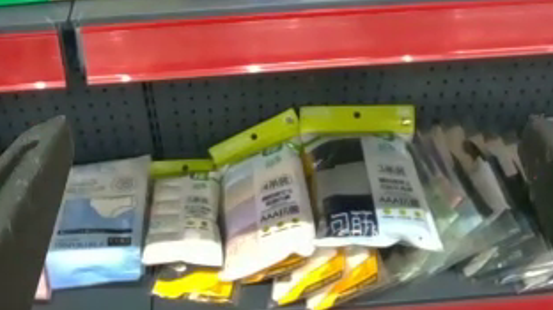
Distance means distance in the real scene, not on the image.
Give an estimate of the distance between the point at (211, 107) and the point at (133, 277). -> 0.256 meters
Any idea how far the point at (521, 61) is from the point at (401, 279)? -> 0.366 meters
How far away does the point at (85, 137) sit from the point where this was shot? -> 0.821 meters
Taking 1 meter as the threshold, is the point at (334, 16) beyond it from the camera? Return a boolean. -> false
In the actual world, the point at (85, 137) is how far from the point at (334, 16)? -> 0.517 meters
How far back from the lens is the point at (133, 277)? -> 0.721 meters
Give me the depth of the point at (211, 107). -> 0.822 meters
